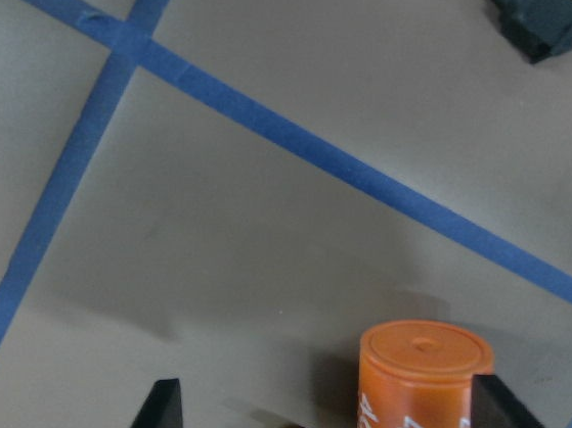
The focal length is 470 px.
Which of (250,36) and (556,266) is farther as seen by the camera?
(556,266)

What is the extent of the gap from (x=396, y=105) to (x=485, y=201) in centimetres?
5.3

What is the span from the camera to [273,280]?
0.613 feet

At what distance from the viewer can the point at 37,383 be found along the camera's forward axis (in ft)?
0.61

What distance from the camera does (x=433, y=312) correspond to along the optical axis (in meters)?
0.20

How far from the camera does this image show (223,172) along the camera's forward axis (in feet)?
0.58

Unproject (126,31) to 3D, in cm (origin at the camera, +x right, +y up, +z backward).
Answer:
(-5.6, 6.4, -16.7)

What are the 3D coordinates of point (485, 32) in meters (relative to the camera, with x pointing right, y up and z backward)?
(0.074, 0.068, -0.177)

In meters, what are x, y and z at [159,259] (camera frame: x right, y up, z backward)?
(-0.048, -0.018, -0.181)

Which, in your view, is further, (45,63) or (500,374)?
(500,374)

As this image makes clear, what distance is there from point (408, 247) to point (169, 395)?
0.349 feet

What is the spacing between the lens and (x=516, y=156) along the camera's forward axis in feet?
0.61

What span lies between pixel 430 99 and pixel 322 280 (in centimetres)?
8.1

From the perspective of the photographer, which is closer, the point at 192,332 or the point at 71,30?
the point at 71,30

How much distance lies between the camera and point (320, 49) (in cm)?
17.4

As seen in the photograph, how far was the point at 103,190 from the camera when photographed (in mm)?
175

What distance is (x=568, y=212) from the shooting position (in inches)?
7.60

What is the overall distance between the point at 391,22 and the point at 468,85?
38 mm

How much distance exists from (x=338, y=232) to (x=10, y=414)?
0.486 ft

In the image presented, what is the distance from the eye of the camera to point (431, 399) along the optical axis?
0.502 ft

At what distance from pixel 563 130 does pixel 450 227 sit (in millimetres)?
58
